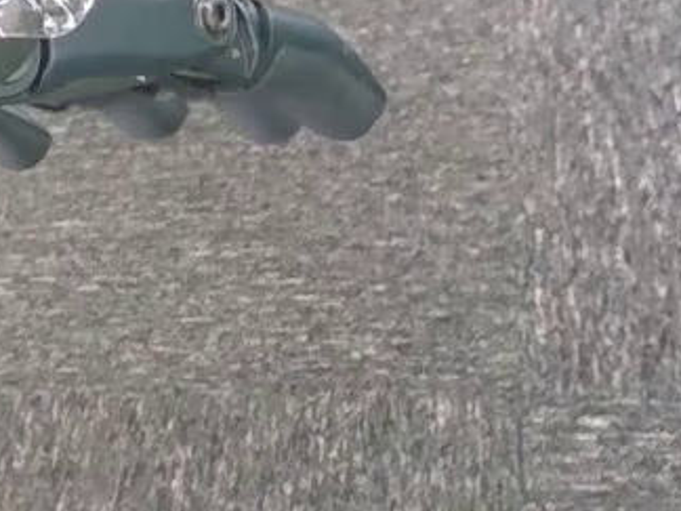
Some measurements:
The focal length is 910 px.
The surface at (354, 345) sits five hundred thirty-six millimetres from the camera.
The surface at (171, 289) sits five hundred sixty-four millimetres from the camera.
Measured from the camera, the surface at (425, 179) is five hundred ninety-nine millimetres away.
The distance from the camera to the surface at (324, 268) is five hundred sixty-seven millimetres.
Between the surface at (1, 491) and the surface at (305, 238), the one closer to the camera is the surface at (1, 491).
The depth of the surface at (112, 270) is five hundred seventy-five millimetres.
